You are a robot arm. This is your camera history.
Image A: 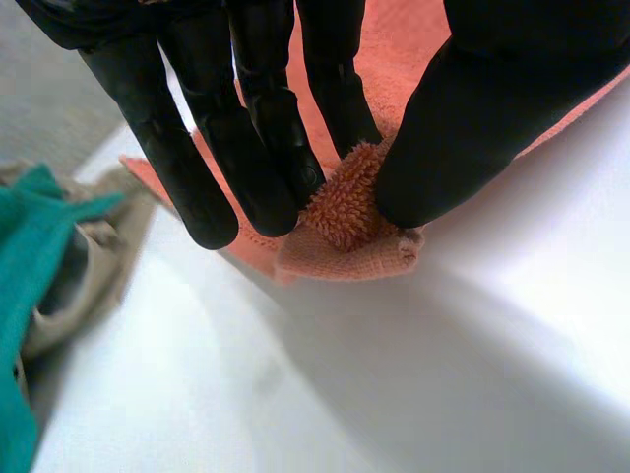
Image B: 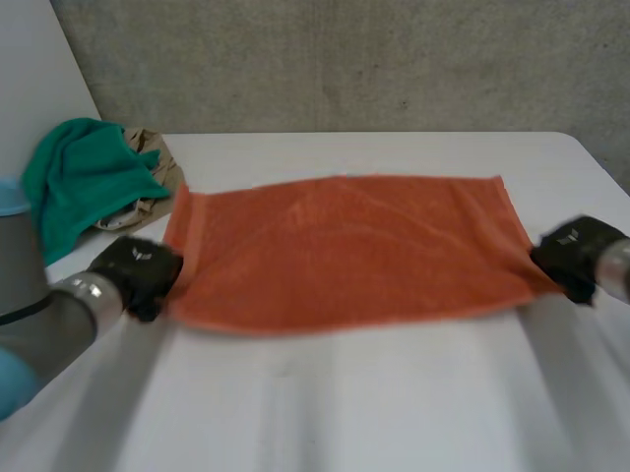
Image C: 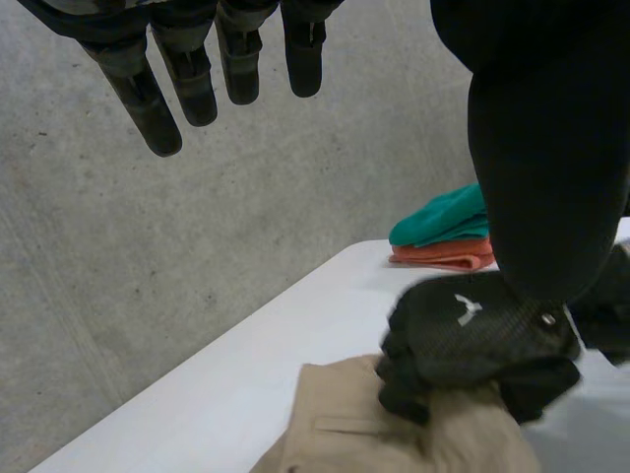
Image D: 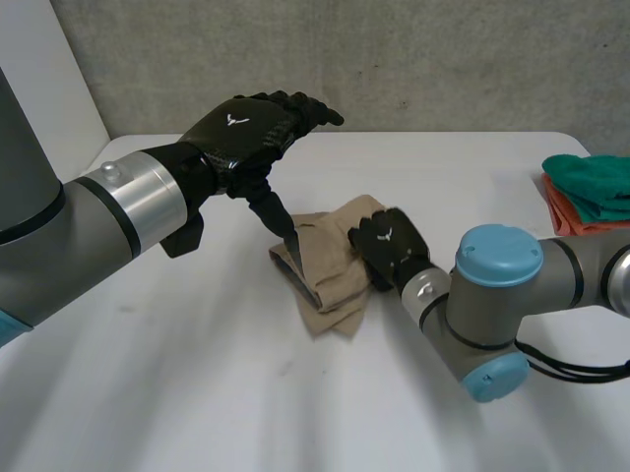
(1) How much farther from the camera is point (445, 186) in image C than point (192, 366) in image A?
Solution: 120.2 centimetres
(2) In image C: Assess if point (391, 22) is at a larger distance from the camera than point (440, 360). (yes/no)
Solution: yes
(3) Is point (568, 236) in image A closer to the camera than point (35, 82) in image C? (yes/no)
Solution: yes
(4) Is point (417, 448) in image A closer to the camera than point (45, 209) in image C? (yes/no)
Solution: yes
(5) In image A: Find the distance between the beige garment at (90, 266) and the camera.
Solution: 29.1 centimetres
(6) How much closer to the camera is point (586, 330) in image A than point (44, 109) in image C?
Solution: 41.2 centimetres
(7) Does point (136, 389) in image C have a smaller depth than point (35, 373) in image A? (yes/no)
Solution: no
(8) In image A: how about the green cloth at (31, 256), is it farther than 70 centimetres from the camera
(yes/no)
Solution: no
